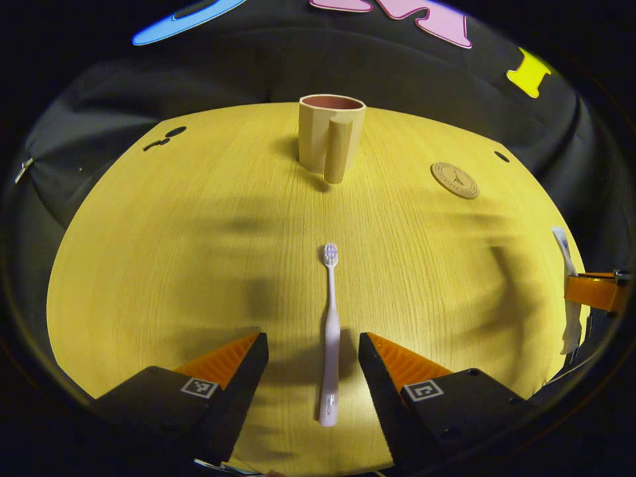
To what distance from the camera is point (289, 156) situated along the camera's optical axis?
0.913 feet

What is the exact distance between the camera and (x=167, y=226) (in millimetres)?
198

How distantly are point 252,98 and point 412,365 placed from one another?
1.946ft

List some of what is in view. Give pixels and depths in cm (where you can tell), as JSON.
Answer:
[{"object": "toothbrush", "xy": [329, 334], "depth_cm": 14.6}, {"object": "cup", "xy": [328, 136]}, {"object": "coaster", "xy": [454, 180], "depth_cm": 28.0}]

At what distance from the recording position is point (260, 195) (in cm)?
23.0

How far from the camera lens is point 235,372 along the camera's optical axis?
82mm

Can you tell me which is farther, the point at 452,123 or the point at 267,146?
the point at 452,123

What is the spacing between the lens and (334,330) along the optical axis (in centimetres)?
14.8

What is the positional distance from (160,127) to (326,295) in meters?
0.606

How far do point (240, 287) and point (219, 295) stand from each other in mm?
21

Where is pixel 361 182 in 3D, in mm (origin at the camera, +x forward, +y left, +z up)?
(254, -54, 80)

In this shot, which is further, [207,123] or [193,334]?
[207,123]

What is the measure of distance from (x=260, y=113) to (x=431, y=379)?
0.523 meters

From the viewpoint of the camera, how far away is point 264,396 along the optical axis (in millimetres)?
116

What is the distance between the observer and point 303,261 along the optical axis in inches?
7.36

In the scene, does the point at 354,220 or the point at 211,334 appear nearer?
the point at 211,334

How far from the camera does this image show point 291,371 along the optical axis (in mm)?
131

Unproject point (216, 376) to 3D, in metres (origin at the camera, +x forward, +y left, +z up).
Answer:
(0.074, 0.050, -0.077)
